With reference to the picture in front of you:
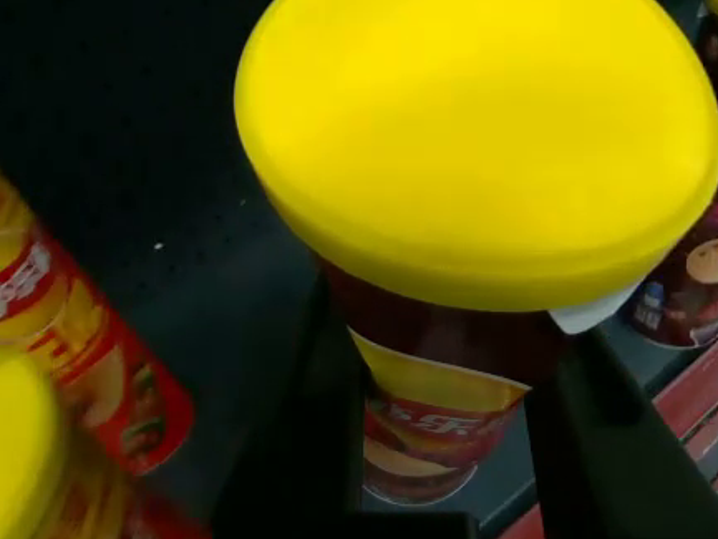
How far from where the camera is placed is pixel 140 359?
301mm

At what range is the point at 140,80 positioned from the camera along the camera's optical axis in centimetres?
36.0

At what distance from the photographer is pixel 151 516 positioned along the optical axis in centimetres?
14.0

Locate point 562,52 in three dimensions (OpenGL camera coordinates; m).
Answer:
(0.025, 0.027, -0.066)

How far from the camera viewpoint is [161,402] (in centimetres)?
31.8

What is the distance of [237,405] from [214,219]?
15.2cm

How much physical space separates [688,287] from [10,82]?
40.2cm

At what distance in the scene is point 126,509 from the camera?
0.132 meters

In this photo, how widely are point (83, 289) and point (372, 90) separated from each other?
9.28 inches

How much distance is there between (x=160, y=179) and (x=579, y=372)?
37.3 cm

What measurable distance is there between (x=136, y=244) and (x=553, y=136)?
15.95 inches

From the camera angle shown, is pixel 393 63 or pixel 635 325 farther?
pixel 635 325

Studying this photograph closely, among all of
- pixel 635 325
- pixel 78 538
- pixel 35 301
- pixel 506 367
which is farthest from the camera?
pixel 635 325

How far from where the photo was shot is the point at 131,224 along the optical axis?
410 millimetres

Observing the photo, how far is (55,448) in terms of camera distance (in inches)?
4.19

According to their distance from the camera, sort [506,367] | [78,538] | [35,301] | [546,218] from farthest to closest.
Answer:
[35,301] > [78,538] > [506,367] > [546,218]

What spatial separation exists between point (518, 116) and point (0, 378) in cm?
11.0

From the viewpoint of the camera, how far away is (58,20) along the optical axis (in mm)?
323

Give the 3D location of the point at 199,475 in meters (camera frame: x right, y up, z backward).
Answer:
(-0.096, -0.125, -0.335)

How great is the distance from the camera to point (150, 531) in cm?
13.7

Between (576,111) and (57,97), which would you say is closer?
(576,111)

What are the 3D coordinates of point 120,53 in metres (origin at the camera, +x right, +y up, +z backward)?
(-0.145, 0.132, -0.346)

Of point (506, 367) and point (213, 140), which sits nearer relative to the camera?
point (506, 367)
